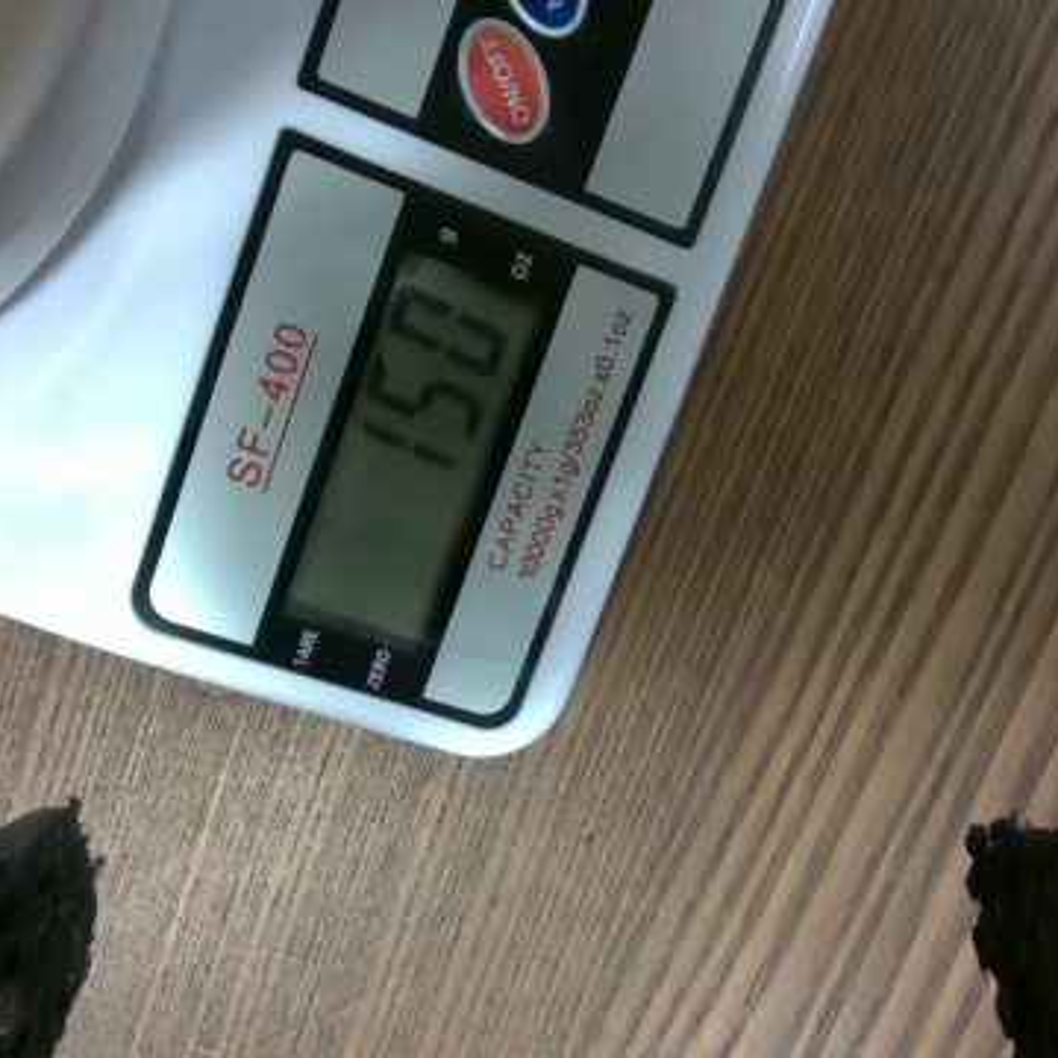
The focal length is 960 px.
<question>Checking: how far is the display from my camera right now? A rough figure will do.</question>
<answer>5 inches</answer>
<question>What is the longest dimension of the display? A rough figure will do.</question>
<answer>2 inches</answer>
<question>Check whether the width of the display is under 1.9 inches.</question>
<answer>Yes</answer>
